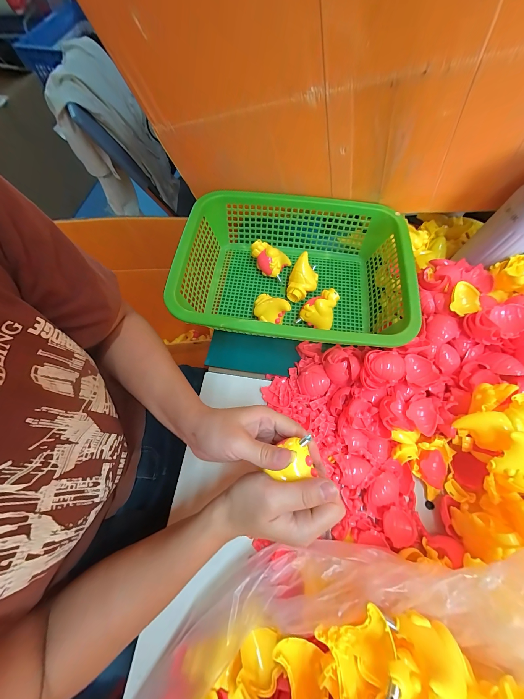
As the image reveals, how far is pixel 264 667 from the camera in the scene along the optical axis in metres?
0.240

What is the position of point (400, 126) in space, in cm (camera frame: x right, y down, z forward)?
(18.1, -29.0, 32.4)

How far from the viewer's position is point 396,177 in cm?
37.6

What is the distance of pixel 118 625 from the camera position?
0.721 feet

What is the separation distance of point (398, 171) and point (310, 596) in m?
0.539

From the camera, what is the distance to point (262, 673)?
0.236m

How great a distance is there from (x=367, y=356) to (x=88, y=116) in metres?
0.824

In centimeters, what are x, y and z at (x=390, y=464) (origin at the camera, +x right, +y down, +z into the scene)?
(17.2, 15.4, 33.4)

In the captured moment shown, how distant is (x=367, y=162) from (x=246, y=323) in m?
0.311

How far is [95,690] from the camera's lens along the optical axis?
737 mm

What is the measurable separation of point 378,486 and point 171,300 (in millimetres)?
355

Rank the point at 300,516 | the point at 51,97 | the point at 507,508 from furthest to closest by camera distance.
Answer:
the point at 51,97 → the point at 507,508 → the point at 300,516

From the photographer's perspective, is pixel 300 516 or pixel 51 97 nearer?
pixel 300 516

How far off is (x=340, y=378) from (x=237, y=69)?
0.329 meters

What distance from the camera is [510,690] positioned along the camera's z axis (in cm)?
17.2

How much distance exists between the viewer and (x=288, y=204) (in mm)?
430

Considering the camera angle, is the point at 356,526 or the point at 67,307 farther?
the point at 356,526

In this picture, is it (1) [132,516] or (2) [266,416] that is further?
(1) [132,516]

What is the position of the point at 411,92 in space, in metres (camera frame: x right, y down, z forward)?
(0.171, -0.293, 0.284)

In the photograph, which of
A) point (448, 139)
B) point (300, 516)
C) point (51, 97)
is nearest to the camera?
point (300, 516)

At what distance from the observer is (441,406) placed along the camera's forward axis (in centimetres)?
32.4

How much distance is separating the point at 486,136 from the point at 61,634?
67.8 cm

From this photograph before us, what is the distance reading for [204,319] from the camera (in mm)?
330
